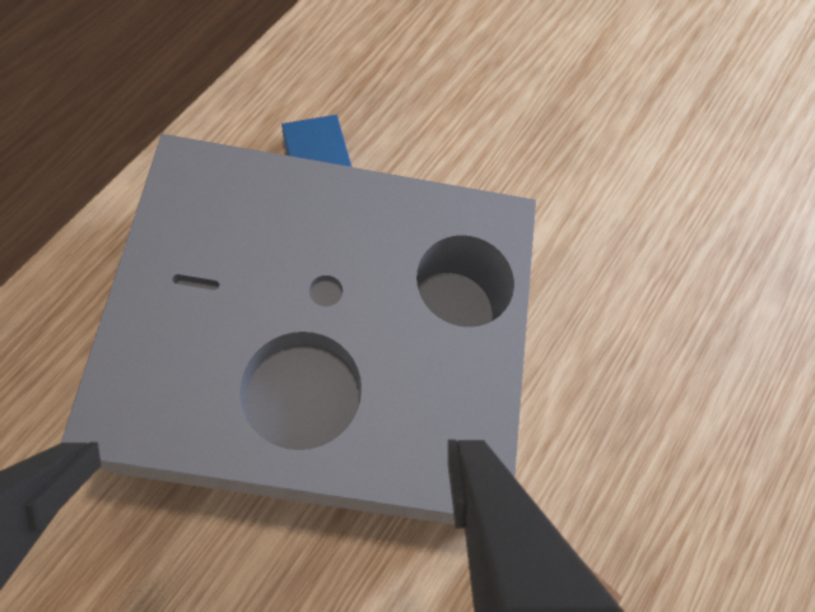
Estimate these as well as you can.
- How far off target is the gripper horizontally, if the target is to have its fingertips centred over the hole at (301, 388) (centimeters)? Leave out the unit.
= 3.9
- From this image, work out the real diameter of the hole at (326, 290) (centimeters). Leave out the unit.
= 1.4
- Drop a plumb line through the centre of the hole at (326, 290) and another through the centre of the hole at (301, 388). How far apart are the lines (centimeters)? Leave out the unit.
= 4.4
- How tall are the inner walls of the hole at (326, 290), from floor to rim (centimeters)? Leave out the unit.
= 0.7
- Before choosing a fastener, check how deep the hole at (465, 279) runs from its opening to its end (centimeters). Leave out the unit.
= 4.4
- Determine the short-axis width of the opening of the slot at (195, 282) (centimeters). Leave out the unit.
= 0.4
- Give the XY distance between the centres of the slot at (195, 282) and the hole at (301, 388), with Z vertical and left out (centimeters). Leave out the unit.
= 6.4
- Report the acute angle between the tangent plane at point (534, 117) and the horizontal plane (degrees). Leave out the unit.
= 0
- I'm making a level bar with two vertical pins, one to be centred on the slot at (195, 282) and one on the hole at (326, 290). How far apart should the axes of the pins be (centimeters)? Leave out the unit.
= 5.4
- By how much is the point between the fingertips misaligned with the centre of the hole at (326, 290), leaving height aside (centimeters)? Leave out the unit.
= 8.2
